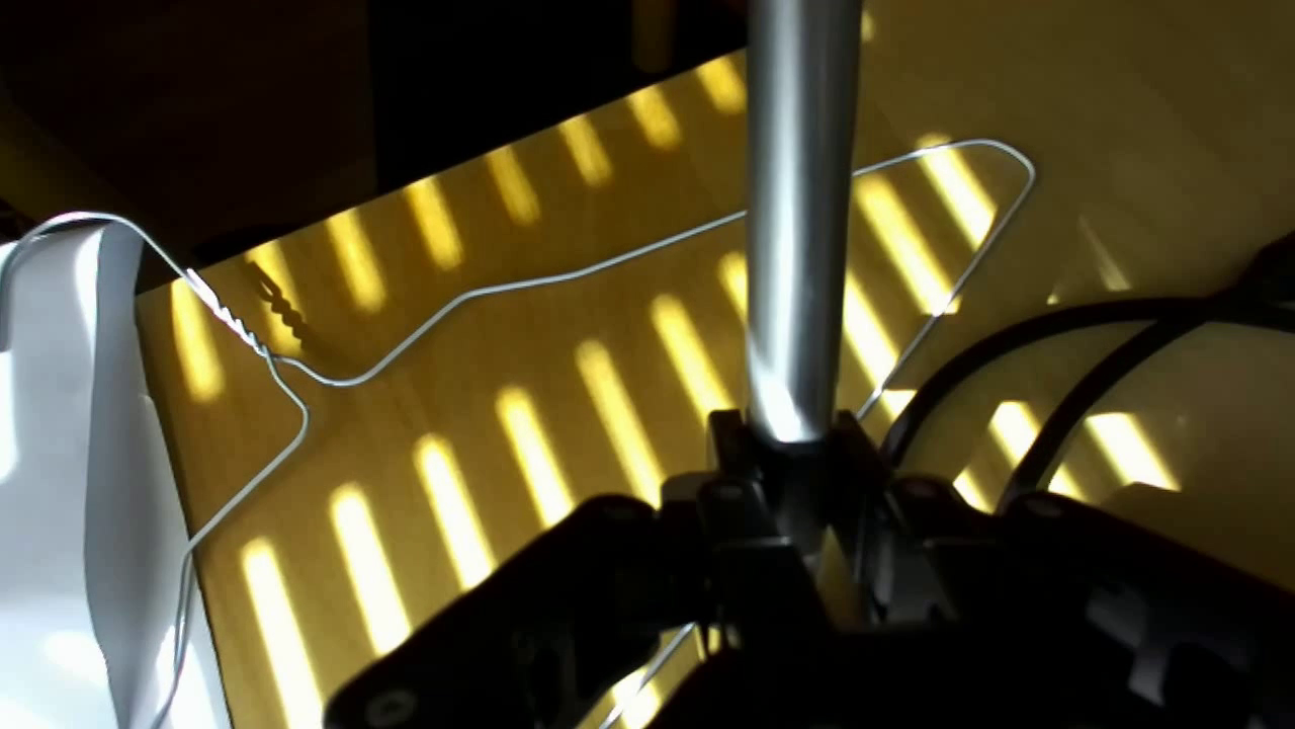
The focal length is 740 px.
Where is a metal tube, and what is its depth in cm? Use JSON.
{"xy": [803, 223], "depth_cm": 12.9}
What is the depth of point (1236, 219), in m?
0.258
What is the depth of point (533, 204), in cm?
25.3
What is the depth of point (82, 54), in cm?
110.0
